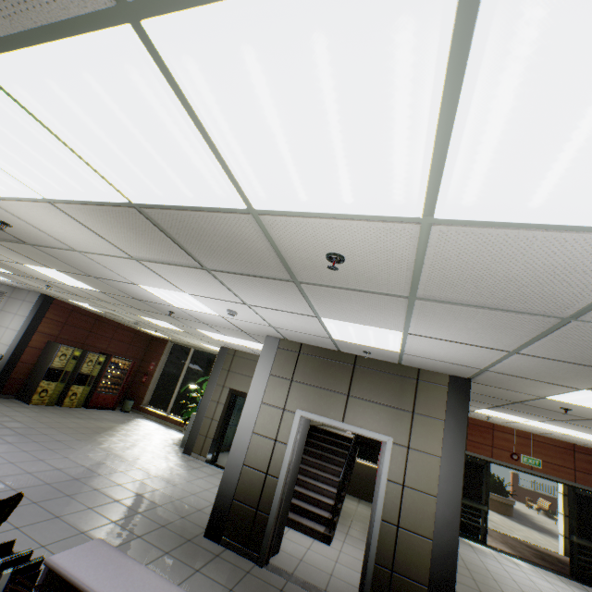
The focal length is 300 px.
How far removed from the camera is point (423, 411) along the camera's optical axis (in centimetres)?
448

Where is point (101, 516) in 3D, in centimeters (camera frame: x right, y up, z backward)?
(-285, -323, -433)

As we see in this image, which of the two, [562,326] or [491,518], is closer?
[562,326]

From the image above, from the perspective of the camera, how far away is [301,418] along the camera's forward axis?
16.3ft

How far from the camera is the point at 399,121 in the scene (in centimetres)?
104

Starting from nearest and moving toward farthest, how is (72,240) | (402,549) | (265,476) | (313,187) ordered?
(313,187), (72,240), (402,549), (265,476)

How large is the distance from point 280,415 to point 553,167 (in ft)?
15.8

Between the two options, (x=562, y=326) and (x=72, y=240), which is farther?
(x=72, y=240)

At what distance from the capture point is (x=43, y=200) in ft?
8.45

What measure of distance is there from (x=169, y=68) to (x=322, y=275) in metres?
1.64

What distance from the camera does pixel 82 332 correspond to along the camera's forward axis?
1100cm

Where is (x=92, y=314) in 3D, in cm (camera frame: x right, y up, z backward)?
(-774, -72, -1123)

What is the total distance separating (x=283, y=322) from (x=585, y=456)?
10165 millimetres

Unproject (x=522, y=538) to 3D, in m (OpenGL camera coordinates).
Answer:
(9.91, -10.64, -12.98)

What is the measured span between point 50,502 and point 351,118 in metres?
6.17

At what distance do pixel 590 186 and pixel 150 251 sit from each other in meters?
3.21

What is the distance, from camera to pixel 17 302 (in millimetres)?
10008

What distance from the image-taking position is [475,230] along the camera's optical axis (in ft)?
4.76

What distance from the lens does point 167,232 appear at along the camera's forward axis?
247 centimetres

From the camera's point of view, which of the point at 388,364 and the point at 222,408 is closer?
the point at 388,364

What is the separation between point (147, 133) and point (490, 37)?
1.41 m

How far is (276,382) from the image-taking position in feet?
17.3

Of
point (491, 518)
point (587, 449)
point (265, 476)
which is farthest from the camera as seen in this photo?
point (491, 518)
